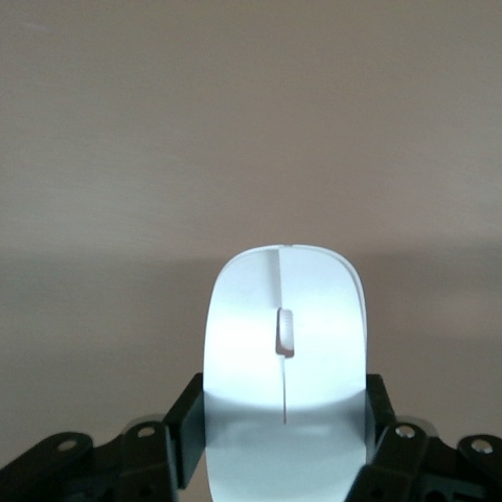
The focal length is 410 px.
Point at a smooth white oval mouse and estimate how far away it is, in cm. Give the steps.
Pixel: (284, 363)
Opposite edges: (204, 373), (365, 373)
Size in pixels = 365 - 204 = 161 px
True size ≈ 5.8 cm
Depth = focal length · true size / size in pixels = 410 · 5.8 / 161 = 14.8 cm
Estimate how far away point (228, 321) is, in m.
0.146
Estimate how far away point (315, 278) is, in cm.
14.9
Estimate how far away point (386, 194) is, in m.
0.237
